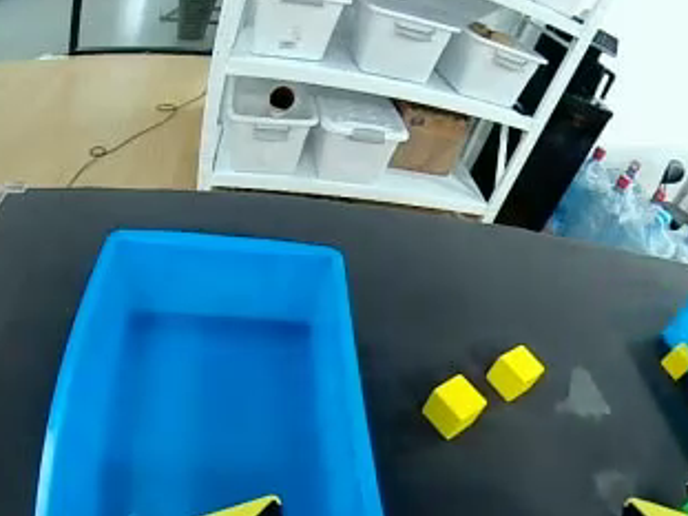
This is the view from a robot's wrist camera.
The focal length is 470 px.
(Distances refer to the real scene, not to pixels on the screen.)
* **the spot at (138, 58) → the spot at (344, 419) length:** 311 centimeters.
* **the spot at (107, 100) ↔ the spot at (98, 289) distance:** 237 centimeters.
* **true distance the spot at (662, 364) to the spot at (624, 317):** 8 centimeters.
* **distance camera to the spot at (624, 317):** 49 centimeters.
* **depth at the spot at (98, 289):** 26 centimeters.
